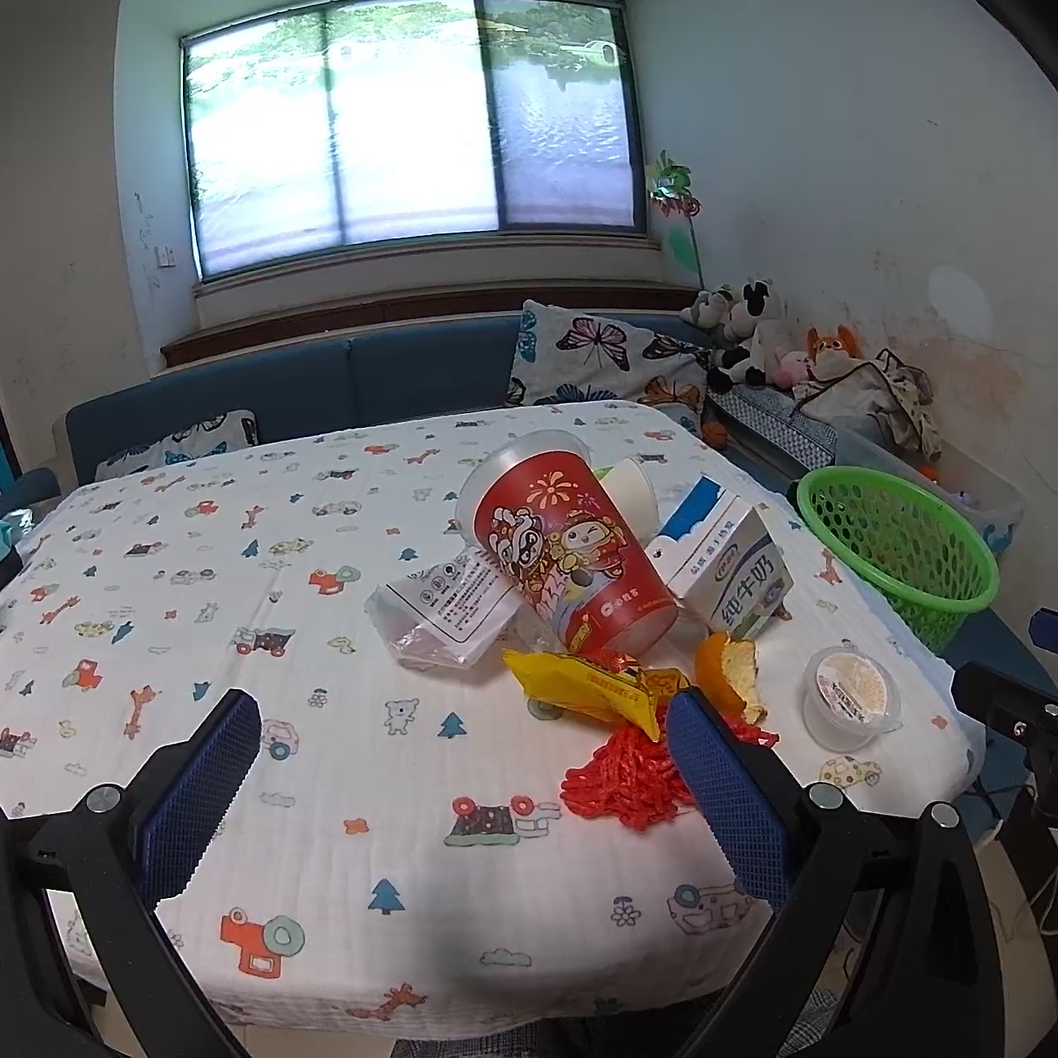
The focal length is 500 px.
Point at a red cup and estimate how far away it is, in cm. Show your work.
Pixel: (535, 507)
Endpoints: (515, 583), (623, 520)
Apparent size = √((623 - 515)² + (583 - 520)²) = 125 px
True size ≈ 6.4 cm
Depth = focal length × true size / apparent size = 500 × 6.4 / 125 = 25.6 cm
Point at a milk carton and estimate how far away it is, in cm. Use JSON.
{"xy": [716, 558], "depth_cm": 23.4}
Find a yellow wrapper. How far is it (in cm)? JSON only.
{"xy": [630, 695], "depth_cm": 19.6}
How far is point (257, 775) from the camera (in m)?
0.252
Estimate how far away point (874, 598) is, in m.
0.314
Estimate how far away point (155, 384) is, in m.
1.334
